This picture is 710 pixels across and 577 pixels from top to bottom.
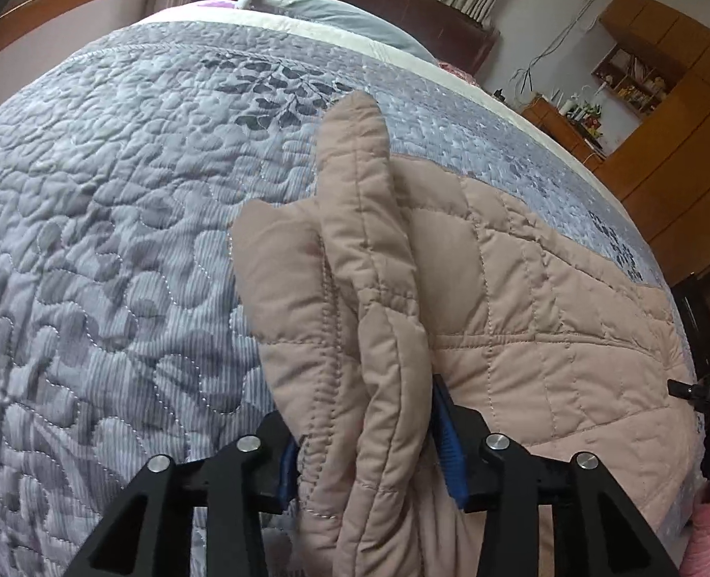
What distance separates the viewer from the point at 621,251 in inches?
16.81

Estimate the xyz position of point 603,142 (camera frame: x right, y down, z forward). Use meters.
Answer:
(2.361, -1.451, 2.044)

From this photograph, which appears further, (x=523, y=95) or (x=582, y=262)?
(x=523, y=95)

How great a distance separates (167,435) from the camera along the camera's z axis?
0.09 meters

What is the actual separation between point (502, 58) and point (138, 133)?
120.28 inches

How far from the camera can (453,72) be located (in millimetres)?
1342

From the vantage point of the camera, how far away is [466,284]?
0.467ft

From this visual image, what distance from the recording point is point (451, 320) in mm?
133

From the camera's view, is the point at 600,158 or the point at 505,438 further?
the point at 600,158

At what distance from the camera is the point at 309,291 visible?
0.10 meters

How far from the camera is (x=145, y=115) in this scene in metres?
0.16

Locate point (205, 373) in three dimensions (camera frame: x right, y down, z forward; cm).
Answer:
(-5.7, 3.1, 10.5)

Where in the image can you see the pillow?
(319,8)

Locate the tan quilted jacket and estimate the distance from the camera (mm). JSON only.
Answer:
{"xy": [523, 313], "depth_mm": 149}

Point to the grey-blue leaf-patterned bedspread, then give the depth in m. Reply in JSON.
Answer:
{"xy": [116, 237], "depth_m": 0.115}

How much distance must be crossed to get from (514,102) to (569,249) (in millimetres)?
3081

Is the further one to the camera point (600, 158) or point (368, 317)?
point (600, 158)

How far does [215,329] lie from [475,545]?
13.1 cm

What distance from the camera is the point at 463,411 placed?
8.9 centimetres

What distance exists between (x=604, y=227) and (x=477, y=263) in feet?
1.64
